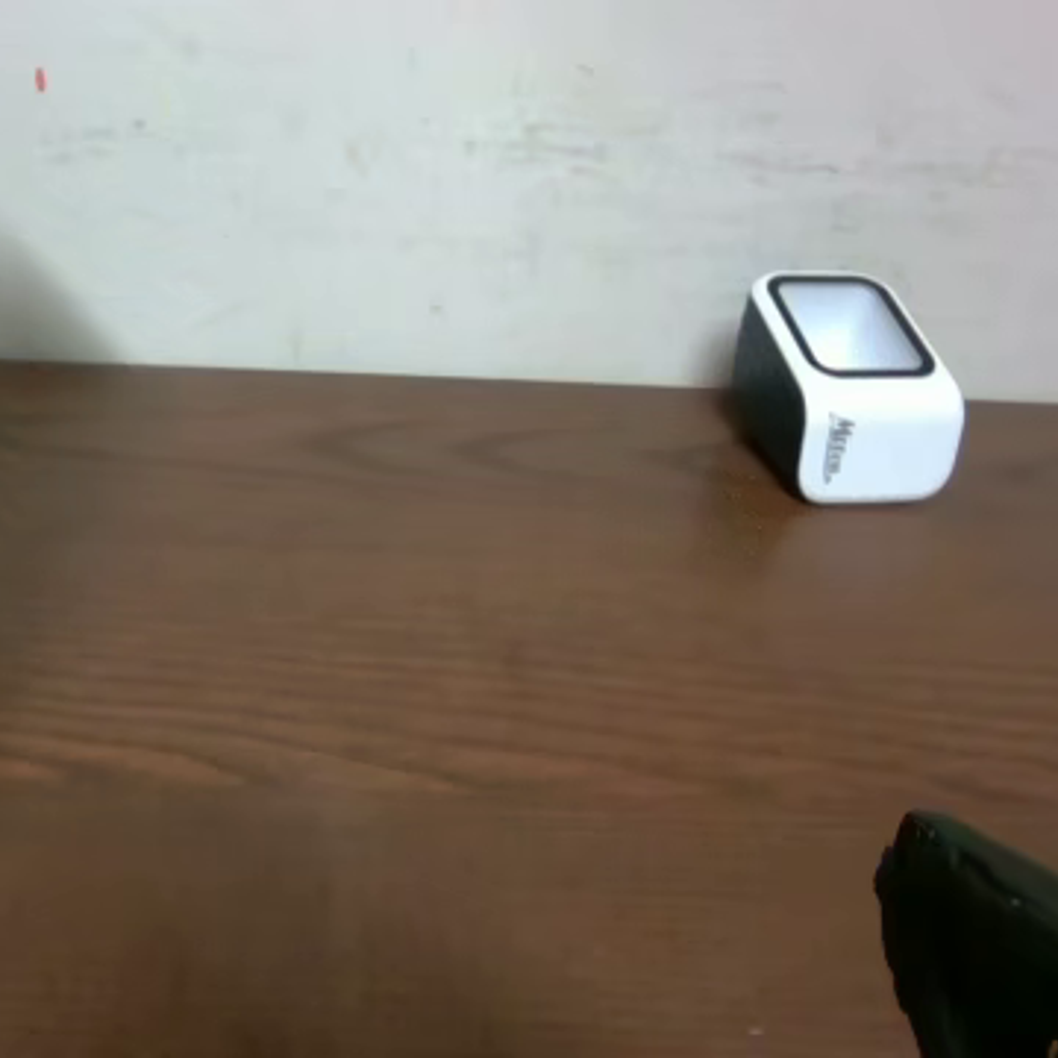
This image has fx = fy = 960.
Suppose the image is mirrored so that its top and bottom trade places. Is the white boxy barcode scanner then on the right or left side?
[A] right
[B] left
A
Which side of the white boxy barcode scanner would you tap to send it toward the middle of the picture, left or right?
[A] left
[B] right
B
